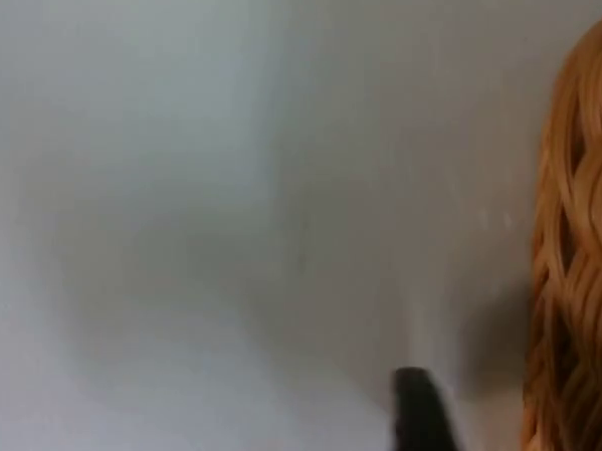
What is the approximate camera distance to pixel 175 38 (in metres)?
0.118

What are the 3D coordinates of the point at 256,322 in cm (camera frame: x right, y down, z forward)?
(-0.9, 2.1, 12.9)

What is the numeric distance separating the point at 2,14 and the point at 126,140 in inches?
1.17

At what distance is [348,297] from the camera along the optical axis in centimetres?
13.3

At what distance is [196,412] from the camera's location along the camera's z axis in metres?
0.130

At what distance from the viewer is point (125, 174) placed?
120 millimetres

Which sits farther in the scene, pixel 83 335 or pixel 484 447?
pixel 484 447

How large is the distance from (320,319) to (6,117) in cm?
7.3

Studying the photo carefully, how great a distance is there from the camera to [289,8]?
0.400ft

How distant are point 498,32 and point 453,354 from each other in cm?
7.1

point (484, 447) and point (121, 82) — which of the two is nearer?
point (121, 82)

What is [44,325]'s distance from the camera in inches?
4.79

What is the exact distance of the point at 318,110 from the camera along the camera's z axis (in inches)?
4.97

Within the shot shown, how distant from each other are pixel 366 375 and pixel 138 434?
0.165 feet

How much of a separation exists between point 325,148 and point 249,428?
6.2 centimetres

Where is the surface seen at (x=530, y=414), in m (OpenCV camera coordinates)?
(0.050, 0.042, 0.136)

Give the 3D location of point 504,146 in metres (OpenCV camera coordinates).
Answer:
(0.044, -0.017, 0.134)

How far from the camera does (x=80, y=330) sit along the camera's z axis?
0.123 metres

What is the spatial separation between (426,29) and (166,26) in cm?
5.2

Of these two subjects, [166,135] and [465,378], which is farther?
[465,378]

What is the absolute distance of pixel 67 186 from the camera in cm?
11.8
